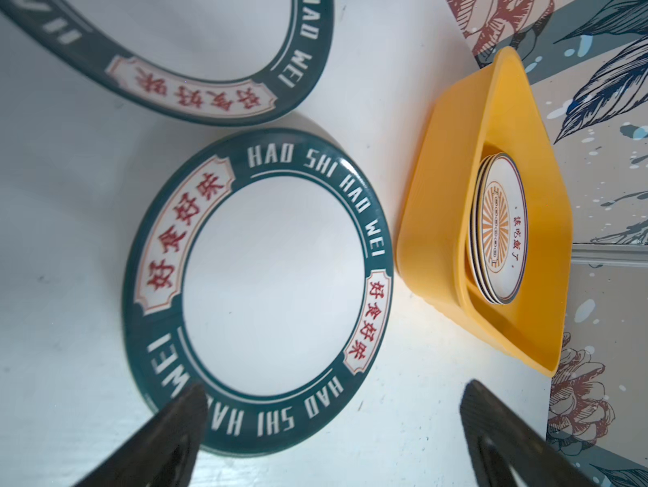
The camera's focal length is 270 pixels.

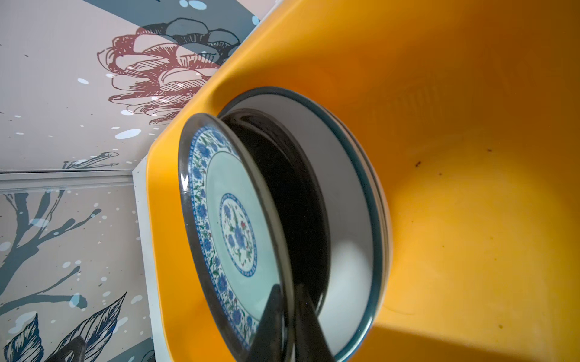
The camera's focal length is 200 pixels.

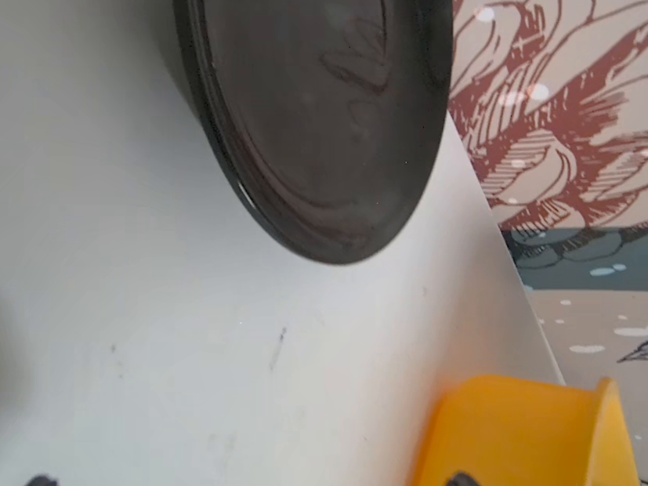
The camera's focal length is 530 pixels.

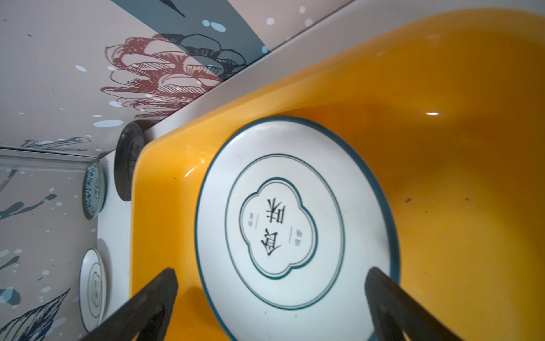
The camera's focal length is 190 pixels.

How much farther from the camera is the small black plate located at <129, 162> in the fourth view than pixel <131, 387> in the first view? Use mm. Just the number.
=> 277
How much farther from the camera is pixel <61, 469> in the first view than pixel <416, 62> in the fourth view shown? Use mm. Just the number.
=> 22
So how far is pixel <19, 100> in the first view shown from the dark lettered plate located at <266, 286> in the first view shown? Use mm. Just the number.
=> 132
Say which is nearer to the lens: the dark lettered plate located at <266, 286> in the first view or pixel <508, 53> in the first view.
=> dark lettered plate located at <266, 286> in the first view
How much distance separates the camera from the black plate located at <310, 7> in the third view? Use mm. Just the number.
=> 168
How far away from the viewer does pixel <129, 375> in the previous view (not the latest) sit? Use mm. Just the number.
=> 126
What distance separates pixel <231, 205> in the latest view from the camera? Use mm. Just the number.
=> 197
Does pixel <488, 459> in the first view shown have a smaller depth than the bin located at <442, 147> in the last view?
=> Yes
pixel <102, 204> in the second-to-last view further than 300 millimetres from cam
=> No
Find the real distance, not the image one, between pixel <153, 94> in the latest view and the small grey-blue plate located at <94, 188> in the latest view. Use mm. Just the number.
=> 410
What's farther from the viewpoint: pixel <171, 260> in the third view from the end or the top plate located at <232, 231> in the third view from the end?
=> pixel <171, 260> in the third view from the end
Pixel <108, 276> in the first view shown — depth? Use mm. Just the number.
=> 129
